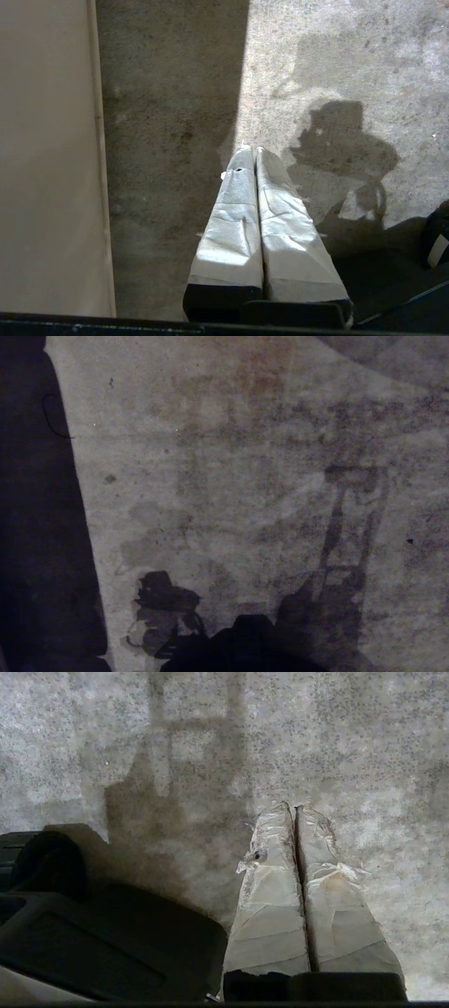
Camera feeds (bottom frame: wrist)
what depth is point (111,790) at
Measure in centimetres. Digits only. Answer: 45.4
What is the depth value of point (304,707)? Measure in centimetres. Digits only. Answer: 36.3
Check whether the distance from the camera to point (206,863) is below 80 centimetres. Reply YES or NO. Answer: YES
What is the distance between the camera and point (98,829)? Measure in centimetres. Digits only. Answer: 48.7
Where along the depth axis is point (257,802), counting from the camera? Measure in centimetres. Digits only. Answer: 42.7
